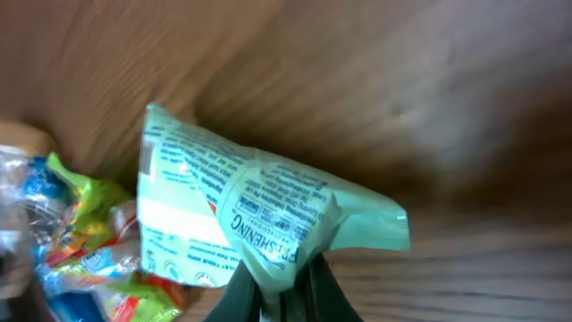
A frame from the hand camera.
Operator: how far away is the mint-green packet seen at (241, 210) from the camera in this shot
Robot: About 79 mm.
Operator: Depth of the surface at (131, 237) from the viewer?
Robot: About 190 mm.
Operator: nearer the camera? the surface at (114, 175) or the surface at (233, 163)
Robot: The surface at (233, 163).
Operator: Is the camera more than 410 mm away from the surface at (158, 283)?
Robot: No.
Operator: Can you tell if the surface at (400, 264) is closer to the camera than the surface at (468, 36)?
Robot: No.
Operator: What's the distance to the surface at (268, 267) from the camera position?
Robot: About 71 mm.
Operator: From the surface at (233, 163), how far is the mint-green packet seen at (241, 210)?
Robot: About 18 mm.
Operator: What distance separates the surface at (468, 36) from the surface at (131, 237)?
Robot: About 209 mm.
